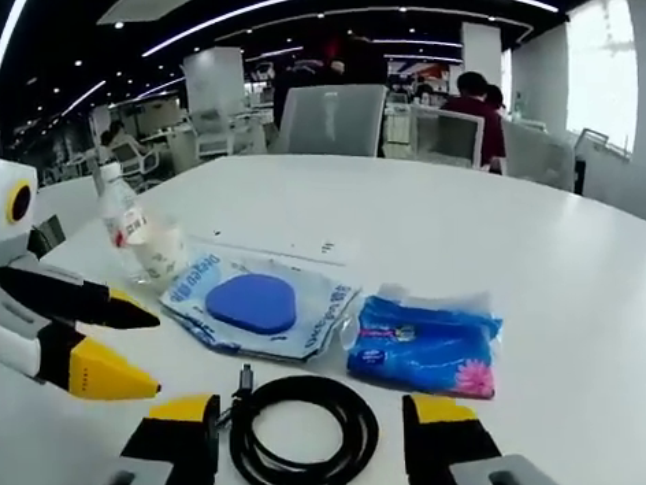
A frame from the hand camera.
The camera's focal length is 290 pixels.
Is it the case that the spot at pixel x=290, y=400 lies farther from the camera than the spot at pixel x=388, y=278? no
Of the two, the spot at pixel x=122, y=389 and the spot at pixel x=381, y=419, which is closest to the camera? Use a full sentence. Checking the spot at pixel x=122, y=389 against the spot at pixel x=381, y=419, the one with less depth is the spot at pixel x=122, y=389.
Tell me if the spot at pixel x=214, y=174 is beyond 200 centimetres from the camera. no
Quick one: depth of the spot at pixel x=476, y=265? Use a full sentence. The spot at pixel x=476, y=265 has a depth from the camera of 37.0 centimetres.
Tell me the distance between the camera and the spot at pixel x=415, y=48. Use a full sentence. The z-distance from the camera to the spot at pixel x=415, y=48 is 483.6 centimetres.
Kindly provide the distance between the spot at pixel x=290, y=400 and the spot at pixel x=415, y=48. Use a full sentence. The actual distance between the spot at pixel x=290, y=400 and the spot at pixel x=415, y=48 is close to 656.2 centimetres.
